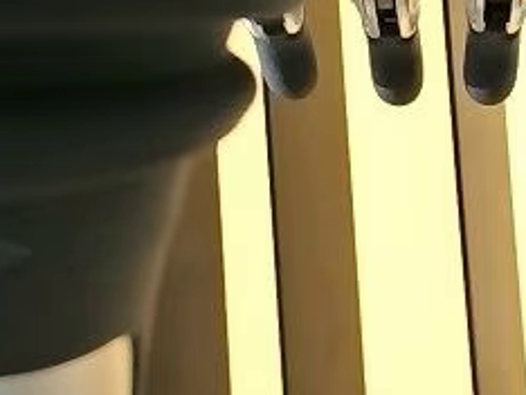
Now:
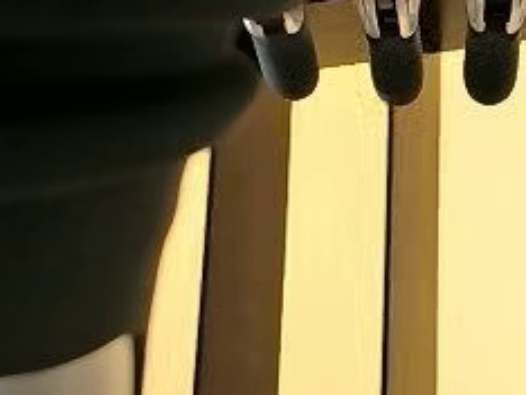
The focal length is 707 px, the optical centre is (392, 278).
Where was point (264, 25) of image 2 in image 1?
on the gripper
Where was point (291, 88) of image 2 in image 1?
on the gripper
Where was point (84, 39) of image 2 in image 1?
on the gripper
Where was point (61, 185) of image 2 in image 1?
on the gripper
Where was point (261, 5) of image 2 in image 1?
on the gripper
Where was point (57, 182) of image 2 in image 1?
on the gripper
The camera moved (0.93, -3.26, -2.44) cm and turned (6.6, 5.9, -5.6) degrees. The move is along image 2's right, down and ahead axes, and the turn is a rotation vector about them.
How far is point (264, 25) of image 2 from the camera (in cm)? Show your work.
In image 1: it moves with the camera, so can't triangulate
Depth ~ 16.8 cm
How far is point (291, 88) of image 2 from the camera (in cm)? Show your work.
In image 1: it moves with the camera, so can't triangulate
Depth ~ 19.1 cm
